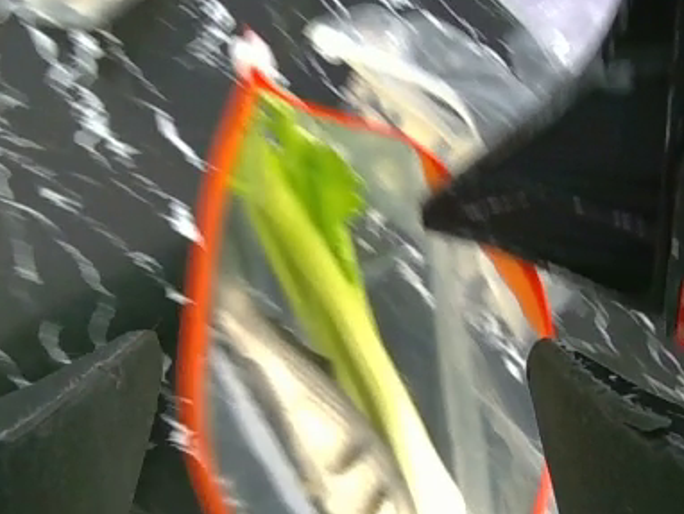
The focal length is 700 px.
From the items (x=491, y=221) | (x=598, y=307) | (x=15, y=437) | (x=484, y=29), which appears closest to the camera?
(x=15, y=437)

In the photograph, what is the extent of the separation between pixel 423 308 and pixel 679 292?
0.329 metres

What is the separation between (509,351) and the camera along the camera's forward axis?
48.9cm

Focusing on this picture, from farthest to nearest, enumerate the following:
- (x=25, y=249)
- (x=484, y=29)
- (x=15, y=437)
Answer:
(x=484, y=29) > (x=25, y=249) > (x=15, y=437)

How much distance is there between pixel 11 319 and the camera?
40.9 centimetres

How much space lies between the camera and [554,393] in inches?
5.23

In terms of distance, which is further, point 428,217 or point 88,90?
point 88,90

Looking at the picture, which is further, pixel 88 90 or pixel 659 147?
pixel 88 90

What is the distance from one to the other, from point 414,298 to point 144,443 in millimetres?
359

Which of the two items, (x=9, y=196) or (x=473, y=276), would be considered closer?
(x=9, y=196)

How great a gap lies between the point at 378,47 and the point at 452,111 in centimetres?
6.4

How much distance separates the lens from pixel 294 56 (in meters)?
0.559

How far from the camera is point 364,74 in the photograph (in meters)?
0.441

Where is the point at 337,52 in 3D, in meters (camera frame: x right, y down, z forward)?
(-0.003, -0.125, 0.430)

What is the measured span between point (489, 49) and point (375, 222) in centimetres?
22.6

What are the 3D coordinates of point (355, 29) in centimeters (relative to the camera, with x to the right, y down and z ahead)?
(0.8, -14.2, 43.8)

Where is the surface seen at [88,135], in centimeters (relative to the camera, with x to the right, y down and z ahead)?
(-17.2, -8.3, 47.7)

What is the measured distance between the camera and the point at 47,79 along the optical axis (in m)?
0.488

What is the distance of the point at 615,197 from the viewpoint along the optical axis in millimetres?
176

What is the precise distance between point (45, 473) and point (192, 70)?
467mm

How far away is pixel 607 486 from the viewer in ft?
0.340

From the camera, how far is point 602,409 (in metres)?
0.106

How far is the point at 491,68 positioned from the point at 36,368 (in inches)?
13.07
